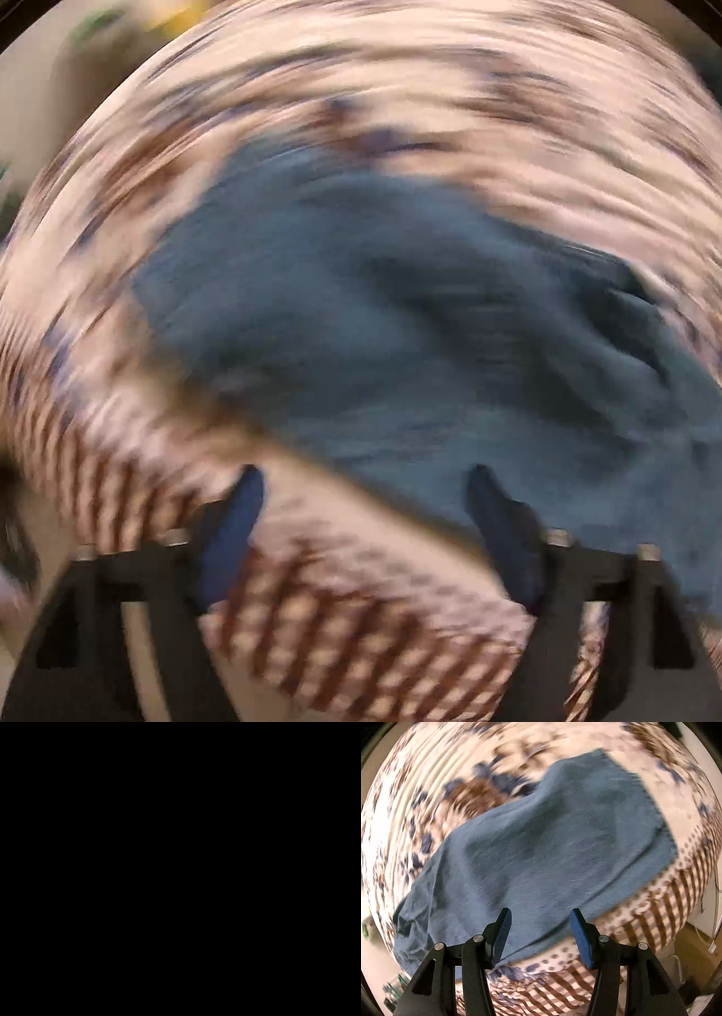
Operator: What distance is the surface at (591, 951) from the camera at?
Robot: around 65 millimeters
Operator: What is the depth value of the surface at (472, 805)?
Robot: around 218 millimeters
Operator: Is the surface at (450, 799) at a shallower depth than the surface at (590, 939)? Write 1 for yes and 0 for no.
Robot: 0
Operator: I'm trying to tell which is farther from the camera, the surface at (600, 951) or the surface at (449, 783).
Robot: the surface at (449, 783)
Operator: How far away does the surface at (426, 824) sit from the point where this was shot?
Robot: around 232 millimeters
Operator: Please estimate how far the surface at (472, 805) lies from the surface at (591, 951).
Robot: around 281 millimeters
